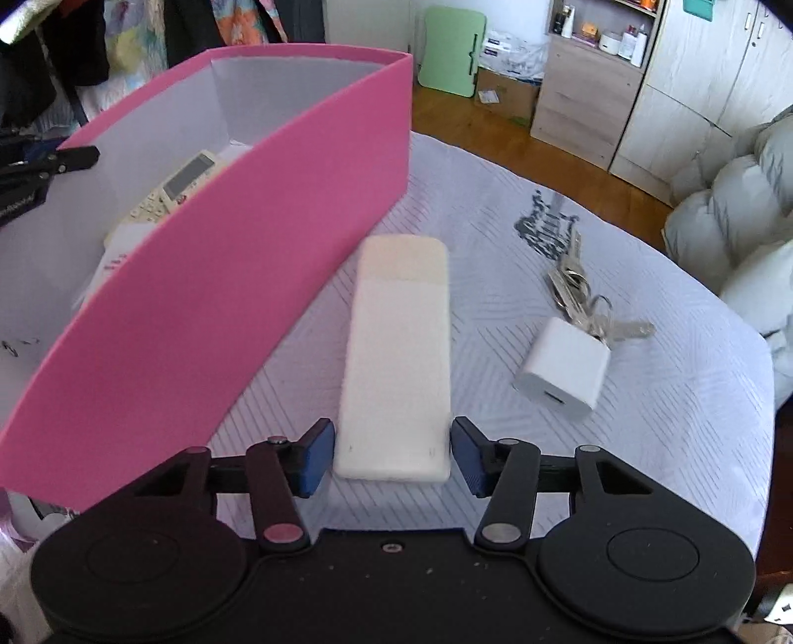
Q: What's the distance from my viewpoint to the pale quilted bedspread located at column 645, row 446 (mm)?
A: It's about 170 mm away.
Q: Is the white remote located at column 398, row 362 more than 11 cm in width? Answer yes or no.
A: No.
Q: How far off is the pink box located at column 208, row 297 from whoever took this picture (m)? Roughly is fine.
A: I'd estimate 0.13 m.
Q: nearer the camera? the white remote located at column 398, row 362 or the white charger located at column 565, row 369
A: The white remote is closest.
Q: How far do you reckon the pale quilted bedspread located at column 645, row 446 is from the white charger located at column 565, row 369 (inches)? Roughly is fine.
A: About 3 in.
